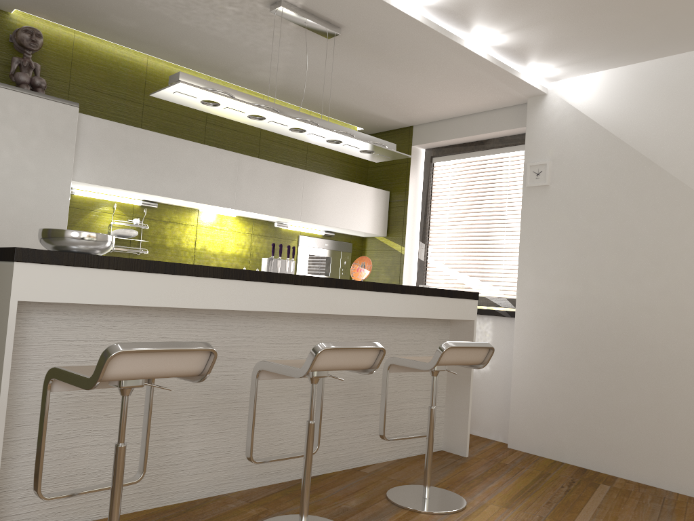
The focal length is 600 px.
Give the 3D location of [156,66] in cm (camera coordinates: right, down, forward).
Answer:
(-142, -145, 447)

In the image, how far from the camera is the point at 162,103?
451 centimetres

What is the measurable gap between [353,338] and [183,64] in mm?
2445

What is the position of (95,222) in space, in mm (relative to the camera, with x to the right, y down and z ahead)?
(-1749, -261, 4176)

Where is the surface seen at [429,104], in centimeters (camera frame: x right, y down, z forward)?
(68, -129, 498)

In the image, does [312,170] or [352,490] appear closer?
[352,490]

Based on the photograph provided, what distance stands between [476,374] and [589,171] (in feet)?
5.92

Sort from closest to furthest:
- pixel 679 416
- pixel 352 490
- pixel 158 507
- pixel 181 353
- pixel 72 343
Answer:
pixel 181 353 < pixel 72 343 < pixel 158 507 < pixel 352 490 < pixel 679 416

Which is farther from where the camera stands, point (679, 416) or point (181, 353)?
point (679, 416)

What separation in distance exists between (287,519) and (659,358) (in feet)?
8.35

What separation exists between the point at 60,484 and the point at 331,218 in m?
3.21

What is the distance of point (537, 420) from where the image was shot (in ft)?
14.3

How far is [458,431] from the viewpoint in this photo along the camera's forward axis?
4.19 meters

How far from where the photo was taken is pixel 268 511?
2.85 metres

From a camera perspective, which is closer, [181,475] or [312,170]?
[181,475]

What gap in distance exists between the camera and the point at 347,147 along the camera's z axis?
3.84 metres

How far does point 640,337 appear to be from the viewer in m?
3.89

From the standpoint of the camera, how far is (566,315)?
4258 millimetres

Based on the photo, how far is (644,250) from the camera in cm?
392

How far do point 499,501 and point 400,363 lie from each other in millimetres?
939

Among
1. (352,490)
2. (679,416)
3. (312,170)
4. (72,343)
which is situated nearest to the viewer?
(72,343)

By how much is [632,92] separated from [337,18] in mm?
2079

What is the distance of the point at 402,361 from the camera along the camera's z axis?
10.3 ft
